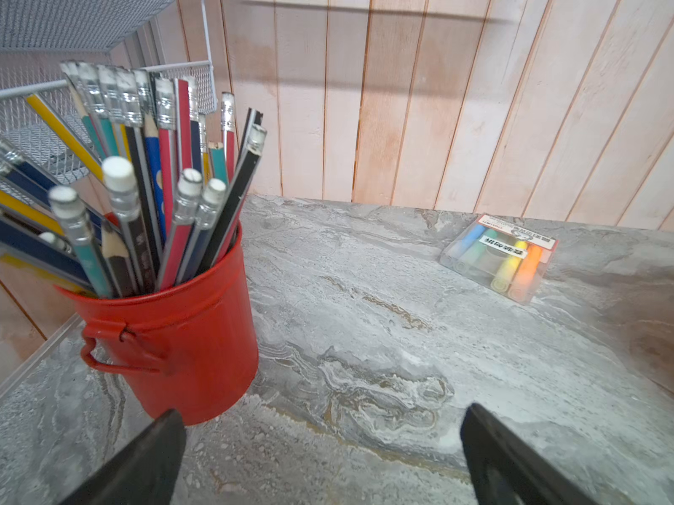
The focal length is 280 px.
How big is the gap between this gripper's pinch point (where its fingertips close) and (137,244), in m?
0.088

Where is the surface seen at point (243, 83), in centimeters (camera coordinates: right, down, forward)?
(-13.4, -22.4, 40.1)

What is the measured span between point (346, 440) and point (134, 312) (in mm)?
151

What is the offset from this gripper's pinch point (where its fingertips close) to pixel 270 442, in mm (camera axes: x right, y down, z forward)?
(-39, 65, 91)

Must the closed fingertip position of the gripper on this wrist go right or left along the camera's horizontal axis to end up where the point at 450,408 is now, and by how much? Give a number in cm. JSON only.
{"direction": "right", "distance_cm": 9.0}

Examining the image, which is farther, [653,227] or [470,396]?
[653,227]

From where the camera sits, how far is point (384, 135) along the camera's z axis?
17.04 inches

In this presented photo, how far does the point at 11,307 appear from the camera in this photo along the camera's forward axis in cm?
23.9

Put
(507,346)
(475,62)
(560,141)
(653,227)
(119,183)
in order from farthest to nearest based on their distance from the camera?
(653,227)
(560,141)
(475,62)
(507,346)
(119,183)

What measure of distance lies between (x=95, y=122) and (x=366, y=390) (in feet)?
0.732

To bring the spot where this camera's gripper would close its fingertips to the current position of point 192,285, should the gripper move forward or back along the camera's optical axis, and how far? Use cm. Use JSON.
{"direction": "forward", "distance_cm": 4.0}

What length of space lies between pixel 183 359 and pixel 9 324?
0.715 ft

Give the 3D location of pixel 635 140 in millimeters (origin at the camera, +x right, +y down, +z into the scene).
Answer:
(414, -145, 422)

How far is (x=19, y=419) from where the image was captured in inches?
7.14

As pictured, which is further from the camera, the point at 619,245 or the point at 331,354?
the point at 619,245

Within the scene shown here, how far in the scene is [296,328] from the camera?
0.258 m

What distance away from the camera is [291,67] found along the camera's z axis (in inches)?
15.36

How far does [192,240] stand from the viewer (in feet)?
0.364

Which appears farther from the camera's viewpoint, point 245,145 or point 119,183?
point 245,145

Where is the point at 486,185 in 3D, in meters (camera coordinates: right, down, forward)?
(0.234, -0.098, 0.463)

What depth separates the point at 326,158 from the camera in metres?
0.454

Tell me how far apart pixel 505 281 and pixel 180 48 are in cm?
49.3

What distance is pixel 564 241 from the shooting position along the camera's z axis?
406mm

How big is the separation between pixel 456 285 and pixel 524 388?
0.369 ft

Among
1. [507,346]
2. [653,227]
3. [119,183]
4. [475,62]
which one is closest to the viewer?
[119,183]

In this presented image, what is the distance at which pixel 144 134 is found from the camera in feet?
0.418

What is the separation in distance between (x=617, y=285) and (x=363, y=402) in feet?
1.087
